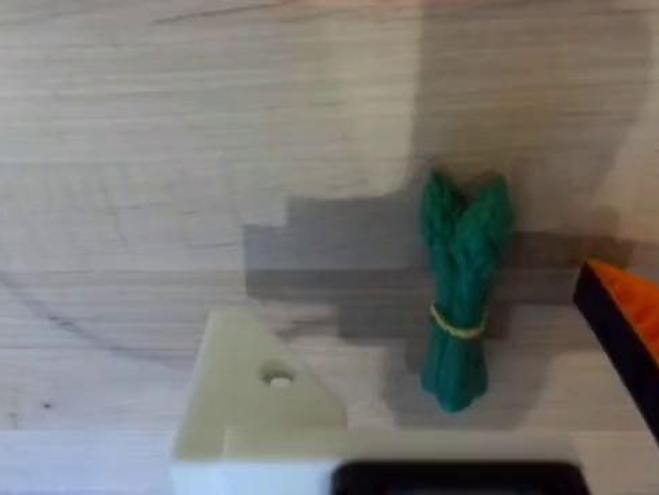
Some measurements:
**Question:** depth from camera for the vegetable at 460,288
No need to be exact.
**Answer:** 18 centimetres, roughly.

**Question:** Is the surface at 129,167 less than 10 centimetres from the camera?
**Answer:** no

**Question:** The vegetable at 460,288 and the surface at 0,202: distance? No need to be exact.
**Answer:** Approximately 18 centimetres.

